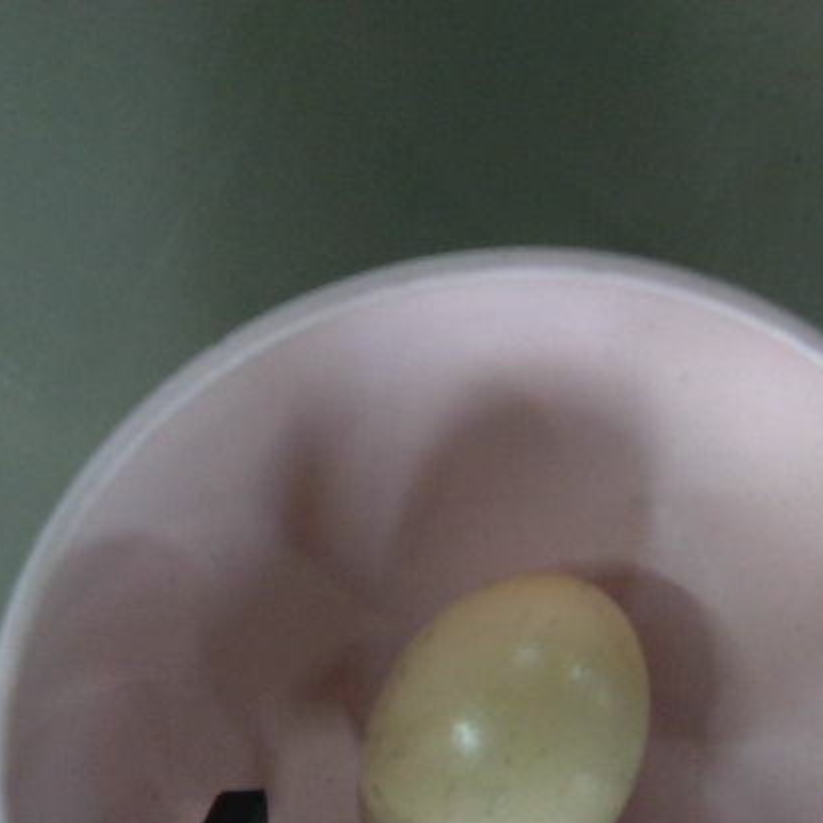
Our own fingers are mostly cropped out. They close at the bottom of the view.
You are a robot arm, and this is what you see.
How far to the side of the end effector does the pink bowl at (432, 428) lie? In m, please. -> Something like 0.018 meters left.
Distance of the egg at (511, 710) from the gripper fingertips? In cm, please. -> Estimated at 3.1 centimeters.
